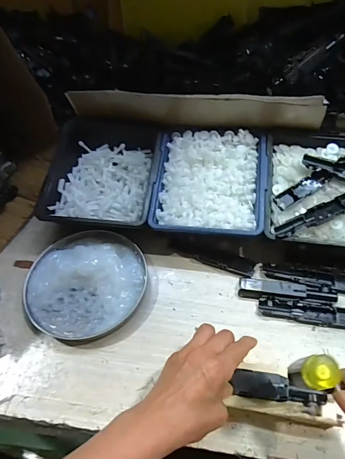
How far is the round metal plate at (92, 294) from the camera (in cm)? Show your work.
Endpoints: (23, 287), (146, 287)
Physical size ≈ 15.3 cm
Size in pixels = 146 - 23 = 123 px
Focal length ≈ 340 px
Distance = focal length × physical size / size in pixels = 340 × 15.3 / 123 = 42.3 cm
